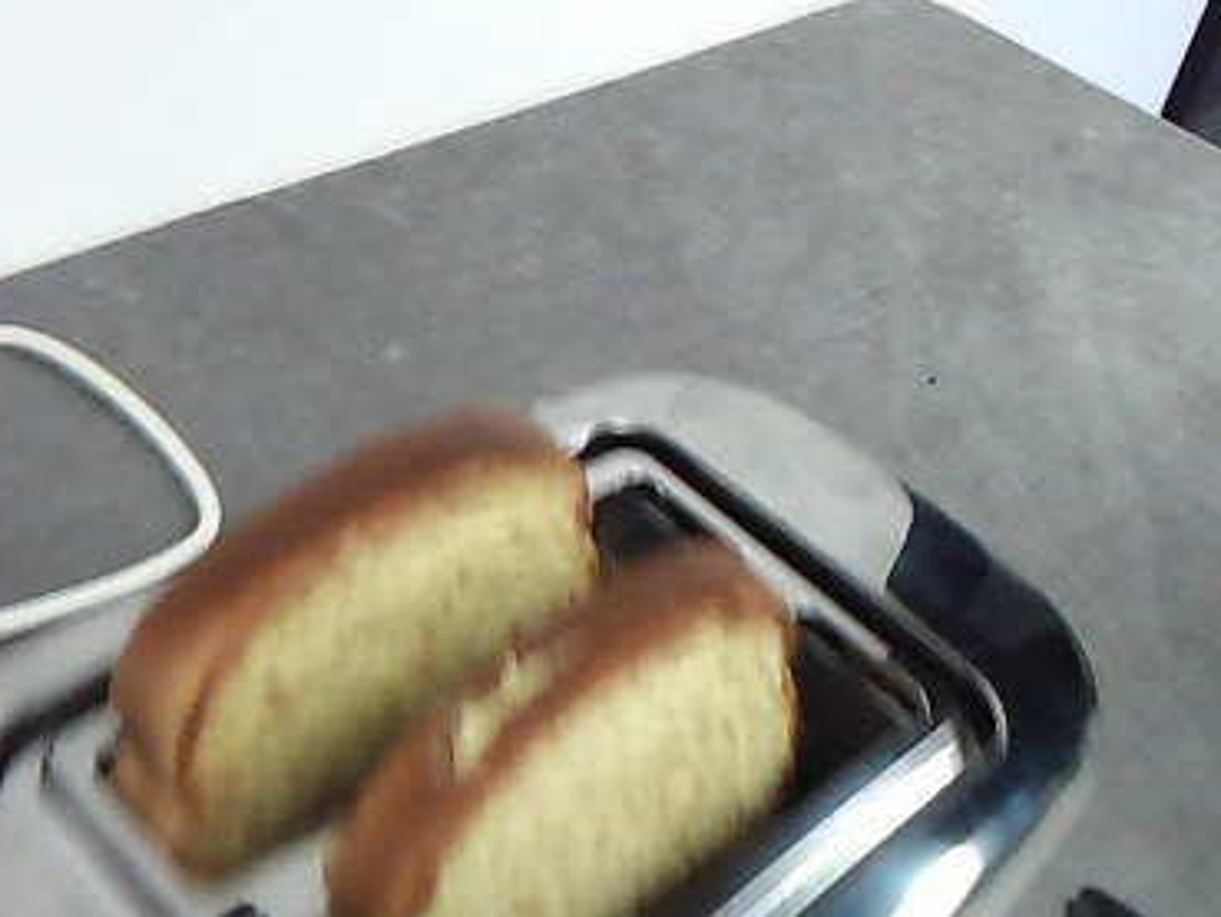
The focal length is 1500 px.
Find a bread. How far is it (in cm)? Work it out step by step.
Location: (329, 624)
Edges: (127, 798), (549, 441)
Size in pixels = √((549 − 127)² + (798 − 441)²) = 553 px
Physical size ≈ 10.2 cm
Distance from the camera = focal length × physical size ÷ size in pixels = 1500 × 10.2 ÷ 553 = 27.7 cm
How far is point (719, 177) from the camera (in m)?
0.84
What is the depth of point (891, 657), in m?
0.33
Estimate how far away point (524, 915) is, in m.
0.26
